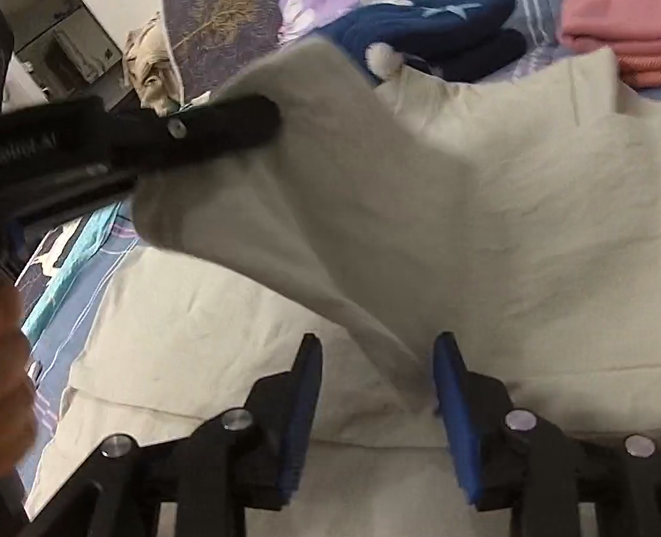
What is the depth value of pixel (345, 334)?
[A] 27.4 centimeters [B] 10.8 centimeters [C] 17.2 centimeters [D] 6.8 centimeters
[C] 17.2 centimeters
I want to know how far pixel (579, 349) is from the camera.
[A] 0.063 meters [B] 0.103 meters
[B] 0.103 meters
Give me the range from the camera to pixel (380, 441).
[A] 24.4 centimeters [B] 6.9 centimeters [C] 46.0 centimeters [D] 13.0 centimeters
[D] 13.0 centimeters
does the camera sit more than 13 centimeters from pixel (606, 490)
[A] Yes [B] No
[B] No
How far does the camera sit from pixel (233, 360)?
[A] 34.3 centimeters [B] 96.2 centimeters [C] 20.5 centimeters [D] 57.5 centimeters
[C] 20.5 centimeters
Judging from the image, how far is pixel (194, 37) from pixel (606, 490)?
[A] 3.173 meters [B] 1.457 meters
[B] 1.457 meters
